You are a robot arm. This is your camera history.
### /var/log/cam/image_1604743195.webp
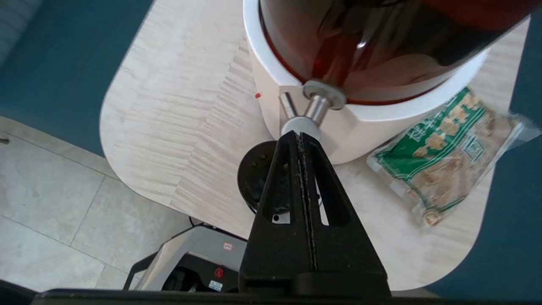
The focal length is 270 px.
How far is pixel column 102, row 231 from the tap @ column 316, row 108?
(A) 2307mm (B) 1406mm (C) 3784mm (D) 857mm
B
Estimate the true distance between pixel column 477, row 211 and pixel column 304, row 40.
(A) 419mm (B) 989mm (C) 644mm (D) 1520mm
A
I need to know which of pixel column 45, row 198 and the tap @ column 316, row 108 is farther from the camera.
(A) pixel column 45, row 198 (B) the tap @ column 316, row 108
A
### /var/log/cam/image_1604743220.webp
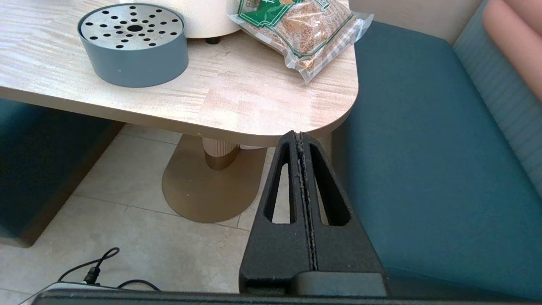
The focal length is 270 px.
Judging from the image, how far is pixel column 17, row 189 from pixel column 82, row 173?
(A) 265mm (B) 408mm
A
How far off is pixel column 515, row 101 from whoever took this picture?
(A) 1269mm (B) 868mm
B
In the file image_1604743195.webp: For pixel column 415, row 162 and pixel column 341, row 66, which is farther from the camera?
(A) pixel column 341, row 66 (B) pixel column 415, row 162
B
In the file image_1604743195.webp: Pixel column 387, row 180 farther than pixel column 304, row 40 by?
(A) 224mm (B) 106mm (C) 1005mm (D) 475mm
A
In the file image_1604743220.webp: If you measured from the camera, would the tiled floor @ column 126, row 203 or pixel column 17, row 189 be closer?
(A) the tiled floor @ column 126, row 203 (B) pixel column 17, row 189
B
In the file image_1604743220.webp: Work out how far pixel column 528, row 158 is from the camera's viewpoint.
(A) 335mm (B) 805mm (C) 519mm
B
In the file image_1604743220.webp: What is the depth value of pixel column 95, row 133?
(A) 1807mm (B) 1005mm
B
